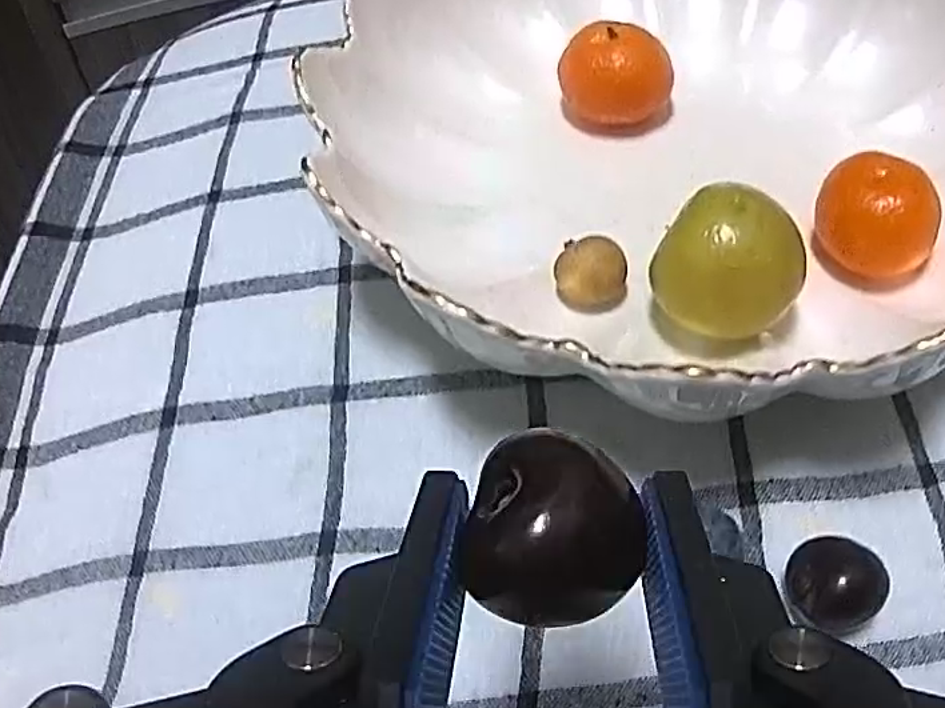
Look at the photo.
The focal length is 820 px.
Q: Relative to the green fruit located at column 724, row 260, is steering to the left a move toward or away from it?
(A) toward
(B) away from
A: B
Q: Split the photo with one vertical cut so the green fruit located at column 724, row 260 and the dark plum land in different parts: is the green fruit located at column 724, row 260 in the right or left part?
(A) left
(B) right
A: B
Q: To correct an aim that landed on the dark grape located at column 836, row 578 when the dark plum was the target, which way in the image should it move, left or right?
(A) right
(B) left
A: B
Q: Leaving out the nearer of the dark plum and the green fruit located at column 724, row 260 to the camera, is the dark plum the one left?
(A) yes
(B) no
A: B
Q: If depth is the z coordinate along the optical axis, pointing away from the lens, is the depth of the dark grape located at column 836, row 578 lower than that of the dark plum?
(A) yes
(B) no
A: B
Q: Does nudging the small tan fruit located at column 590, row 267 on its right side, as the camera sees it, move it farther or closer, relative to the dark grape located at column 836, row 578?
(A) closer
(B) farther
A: B
